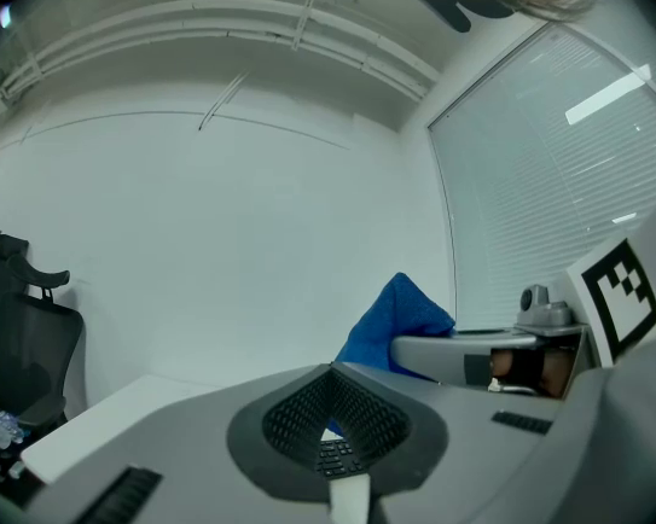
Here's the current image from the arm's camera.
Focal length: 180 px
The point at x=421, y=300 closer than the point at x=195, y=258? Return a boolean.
true

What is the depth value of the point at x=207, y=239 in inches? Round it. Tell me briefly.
The camera is 27 inches from the point at x=207, y=239.

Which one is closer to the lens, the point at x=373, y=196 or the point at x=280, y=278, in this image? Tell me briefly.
Looks like the point at x=280, y=278.

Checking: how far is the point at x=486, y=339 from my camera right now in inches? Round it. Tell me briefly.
Around 3 inches.

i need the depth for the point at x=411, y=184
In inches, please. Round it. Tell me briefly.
About 44 inches from the camera.

